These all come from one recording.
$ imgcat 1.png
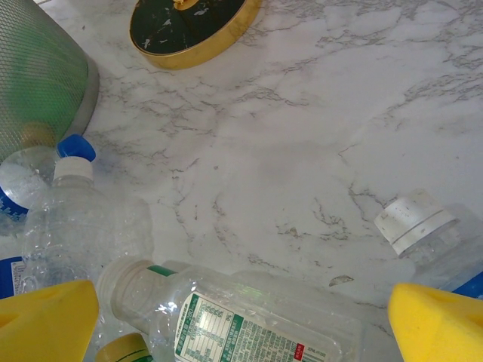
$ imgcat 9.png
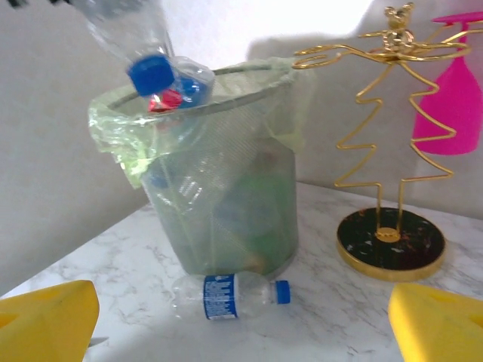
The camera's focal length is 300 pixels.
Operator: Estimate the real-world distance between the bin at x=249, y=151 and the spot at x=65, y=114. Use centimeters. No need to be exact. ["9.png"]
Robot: 49 centimeters.
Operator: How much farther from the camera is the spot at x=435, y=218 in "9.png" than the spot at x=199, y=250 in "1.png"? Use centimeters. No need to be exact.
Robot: 28 centimeters.
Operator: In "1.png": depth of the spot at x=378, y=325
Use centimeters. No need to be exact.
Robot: 17 centimeters.
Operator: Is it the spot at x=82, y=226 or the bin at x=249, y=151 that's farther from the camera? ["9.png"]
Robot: The spot at x=82, y=226.
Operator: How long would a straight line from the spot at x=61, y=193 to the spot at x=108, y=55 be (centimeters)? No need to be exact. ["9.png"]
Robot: 32 centimeters.
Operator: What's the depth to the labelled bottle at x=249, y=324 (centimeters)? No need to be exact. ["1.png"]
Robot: 14 centimeters.
